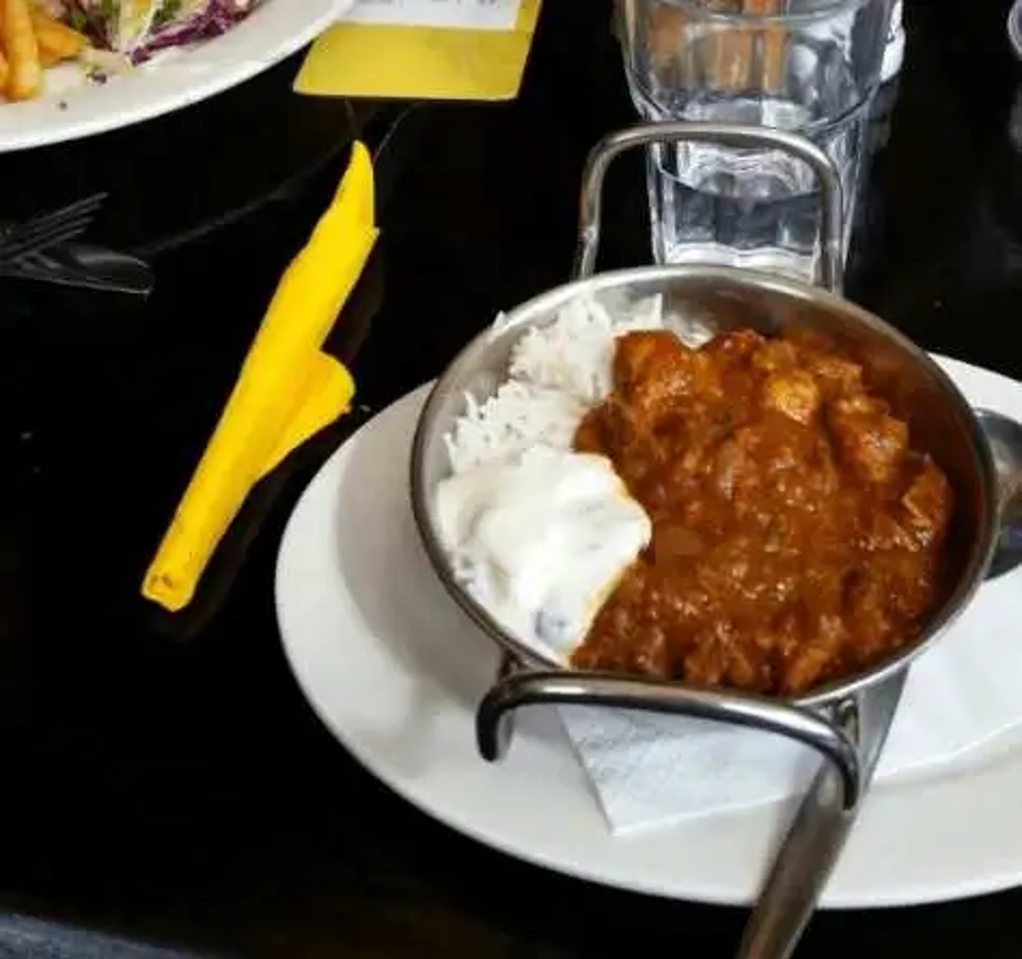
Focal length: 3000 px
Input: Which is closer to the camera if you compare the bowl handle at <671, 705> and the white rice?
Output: the bowl handle
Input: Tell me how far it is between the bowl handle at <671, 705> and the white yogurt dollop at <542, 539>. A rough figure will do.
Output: around 0.09 metres
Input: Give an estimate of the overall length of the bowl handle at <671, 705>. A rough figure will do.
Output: around 0.09 metres
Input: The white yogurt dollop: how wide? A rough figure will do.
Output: around 0.05 metres
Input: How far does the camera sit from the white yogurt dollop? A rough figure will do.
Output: around 0.82 metres
